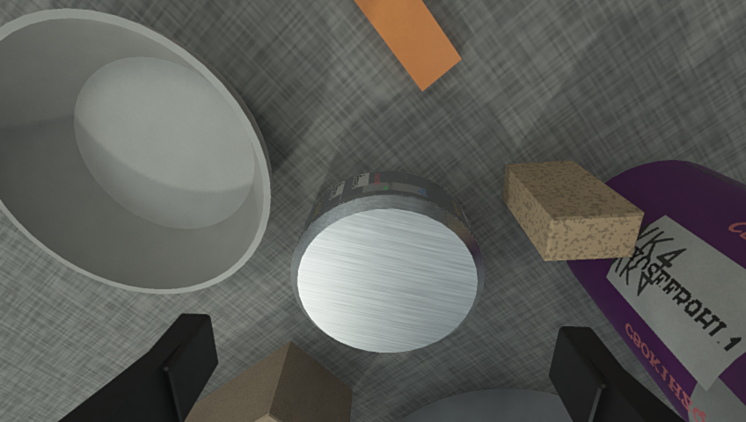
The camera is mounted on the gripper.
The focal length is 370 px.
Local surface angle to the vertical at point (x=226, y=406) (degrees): 0
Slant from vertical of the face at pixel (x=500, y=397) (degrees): 27
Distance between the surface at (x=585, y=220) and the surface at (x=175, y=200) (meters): 0.170
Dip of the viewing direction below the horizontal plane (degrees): 63
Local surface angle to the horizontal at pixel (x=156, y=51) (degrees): 58
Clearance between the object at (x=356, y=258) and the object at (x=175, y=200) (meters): 0.015
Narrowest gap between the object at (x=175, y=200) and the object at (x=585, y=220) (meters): 0.097
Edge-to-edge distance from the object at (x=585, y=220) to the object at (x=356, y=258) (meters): 0.019
